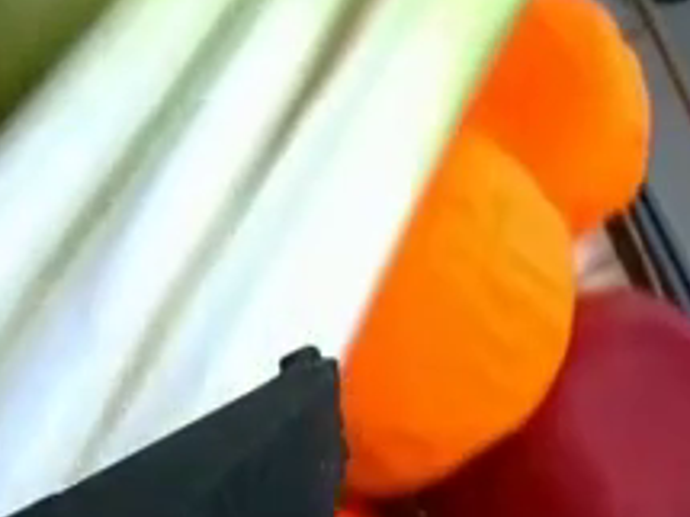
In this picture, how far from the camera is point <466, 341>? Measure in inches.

7.2 inches

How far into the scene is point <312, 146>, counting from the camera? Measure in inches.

6.3 inches

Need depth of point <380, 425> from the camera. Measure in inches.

7.2 inches

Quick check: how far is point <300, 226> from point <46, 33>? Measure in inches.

2.0 inches

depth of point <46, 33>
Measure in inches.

6.7 inches

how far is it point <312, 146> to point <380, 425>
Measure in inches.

2.1 inches

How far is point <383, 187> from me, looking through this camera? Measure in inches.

6.5 inches

